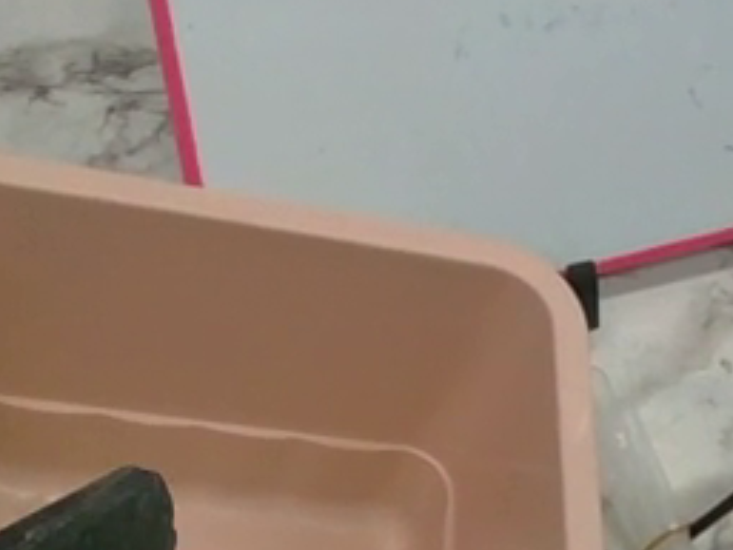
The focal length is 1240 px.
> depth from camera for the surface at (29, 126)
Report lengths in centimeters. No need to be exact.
57
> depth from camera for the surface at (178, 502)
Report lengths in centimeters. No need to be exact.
47
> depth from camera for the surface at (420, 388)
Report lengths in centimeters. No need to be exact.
43
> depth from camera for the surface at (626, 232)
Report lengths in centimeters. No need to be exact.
55
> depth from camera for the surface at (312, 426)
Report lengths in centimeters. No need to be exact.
45
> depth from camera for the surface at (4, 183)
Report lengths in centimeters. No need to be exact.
37
